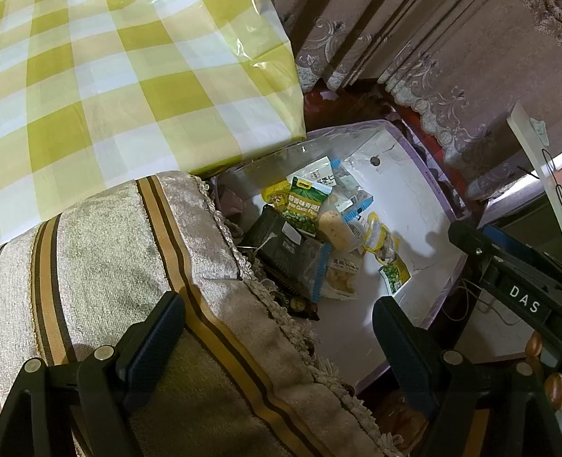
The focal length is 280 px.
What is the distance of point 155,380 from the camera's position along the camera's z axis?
0.076 metres

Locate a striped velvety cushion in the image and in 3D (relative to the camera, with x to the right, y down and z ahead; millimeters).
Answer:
(110, 254), at (-83, 13, 118)

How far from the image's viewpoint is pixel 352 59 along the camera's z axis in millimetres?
1016

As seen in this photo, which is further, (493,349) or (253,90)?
(493,349)

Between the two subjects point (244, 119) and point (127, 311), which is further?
point (244, 119)

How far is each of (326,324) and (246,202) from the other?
0.619 feet

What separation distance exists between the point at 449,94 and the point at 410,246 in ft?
4.093

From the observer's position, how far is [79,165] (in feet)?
0.543

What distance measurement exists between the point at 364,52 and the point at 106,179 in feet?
4.011

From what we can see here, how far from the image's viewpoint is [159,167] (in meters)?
0.192

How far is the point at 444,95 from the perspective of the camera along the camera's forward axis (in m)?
1.206

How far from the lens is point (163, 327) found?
89mm

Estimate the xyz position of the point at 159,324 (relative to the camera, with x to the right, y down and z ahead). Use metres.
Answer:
(-0.042, 0.033, 0.087)

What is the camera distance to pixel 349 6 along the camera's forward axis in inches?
27.65

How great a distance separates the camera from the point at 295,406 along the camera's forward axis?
0.329ft

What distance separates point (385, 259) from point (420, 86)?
53.73 inches

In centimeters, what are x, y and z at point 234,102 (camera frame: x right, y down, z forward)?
(-4.3, -11.7, 24.2)

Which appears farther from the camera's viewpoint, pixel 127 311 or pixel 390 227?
pixel 390 227
